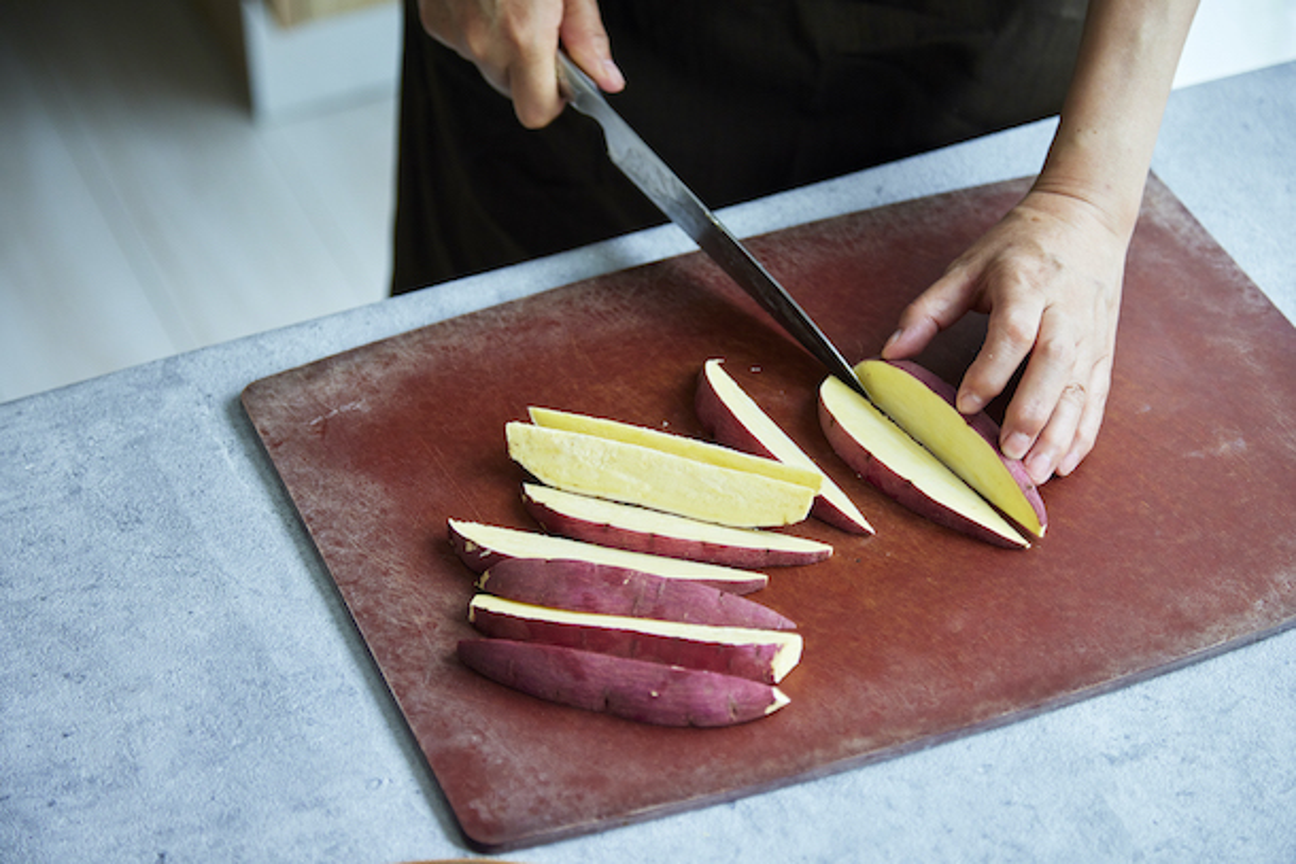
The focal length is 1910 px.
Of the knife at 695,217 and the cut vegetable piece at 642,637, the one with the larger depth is the knife.
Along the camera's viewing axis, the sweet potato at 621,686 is 76.9 cm out.
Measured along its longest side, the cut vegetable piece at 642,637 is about 13.6 cm.
